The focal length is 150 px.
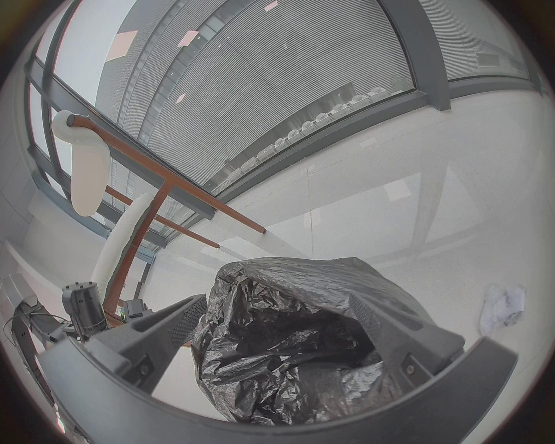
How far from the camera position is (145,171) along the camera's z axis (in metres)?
0.73

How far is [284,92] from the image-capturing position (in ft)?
1.71

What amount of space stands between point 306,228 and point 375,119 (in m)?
0.56

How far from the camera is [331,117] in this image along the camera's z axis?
1.933 feet

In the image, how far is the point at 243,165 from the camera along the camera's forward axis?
87.2cm

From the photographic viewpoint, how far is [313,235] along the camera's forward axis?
460mm

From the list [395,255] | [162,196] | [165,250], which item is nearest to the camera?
[395,255]

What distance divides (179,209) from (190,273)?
2.288 ft

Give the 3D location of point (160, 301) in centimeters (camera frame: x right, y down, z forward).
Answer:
(-108.3, 73.0, 108.6)

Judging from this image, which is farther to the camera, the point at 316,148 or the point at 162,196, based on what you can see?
the point at 316,148

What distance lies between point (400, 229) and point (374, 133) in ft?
1.42

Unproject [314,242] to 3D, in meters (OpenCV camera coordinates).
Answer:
(0.113, 0.061, 0.445)

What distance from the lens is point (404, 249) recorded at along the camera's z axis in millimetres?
274

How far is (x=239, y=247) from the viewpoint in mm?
680

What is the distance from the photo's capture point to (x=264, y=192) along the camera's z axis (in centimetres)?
77.8

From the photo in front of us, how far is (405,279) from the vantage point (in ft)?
0.81

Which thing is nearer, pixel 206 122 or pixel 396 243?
pixel 396 243

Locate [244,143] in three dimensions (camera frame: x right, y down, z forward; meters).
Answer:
(-0.176, -0.432, 0.748)

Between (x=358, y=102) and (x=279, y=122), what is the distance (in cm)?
38.3

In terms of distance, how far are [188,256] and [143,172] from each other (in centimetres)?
68.0

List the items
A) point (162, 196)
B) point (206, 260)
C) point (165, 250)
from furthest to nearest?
point (165, 250) → point (206, 260) → point (162, 196)

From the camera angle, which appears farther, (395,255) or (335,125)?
(335,125)

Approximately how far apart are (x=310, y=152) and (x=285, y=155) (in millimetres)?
132
